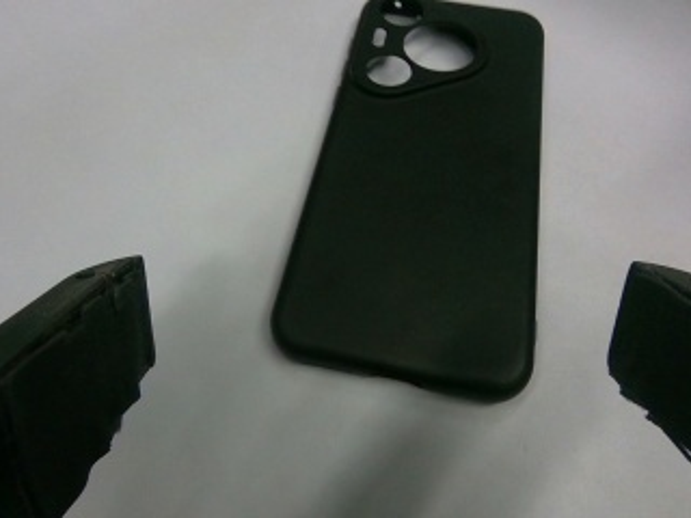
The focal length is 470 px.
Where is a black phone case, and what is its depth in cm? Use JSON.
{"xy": [404, 307], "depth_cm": 13.7}
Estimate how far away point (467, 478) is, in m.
0.126
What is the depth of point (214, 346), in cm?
14.2
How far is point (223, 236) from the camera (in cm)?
15.9
